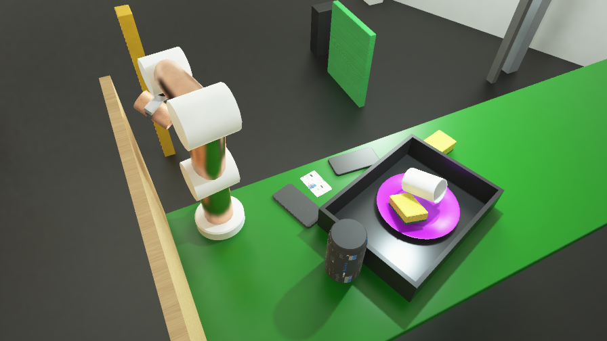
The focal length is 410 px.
is the camera less than 2000 mm away from the sponge at (408,208)
[A] Yes
[B] No
A
Tell me the distance from the viewpoint to the phone at (297,205).
[A] 1128 mm
[B] 2229 mm
[C] 1586 mm
[D] 3133 mm
A
Find the distance between the card at (316,183) and the camera.
[A] 571 mm
[B] 1717 mm
[C] 825 mm
[D] 1190 mm
D
